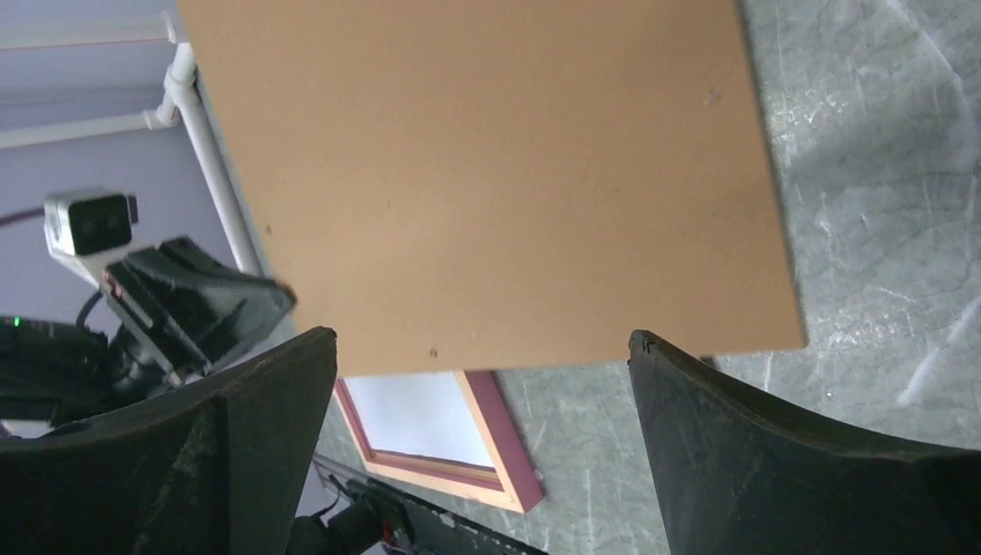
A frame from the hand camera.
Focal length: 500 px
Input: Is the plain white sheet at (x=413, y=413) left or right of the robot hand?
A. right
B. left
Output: B.
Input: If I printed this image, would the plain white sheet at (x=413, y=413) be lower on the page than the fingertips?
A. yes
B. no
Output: A.
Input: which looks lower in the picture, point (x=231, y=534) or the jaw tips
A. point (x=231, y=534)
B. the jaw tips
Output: A.
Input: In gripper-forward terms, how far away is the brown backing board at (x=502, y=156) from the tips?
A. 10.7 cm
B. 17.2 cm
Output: A.
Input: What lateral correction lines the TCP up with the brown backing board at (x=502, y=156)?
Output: 0.7 cm right
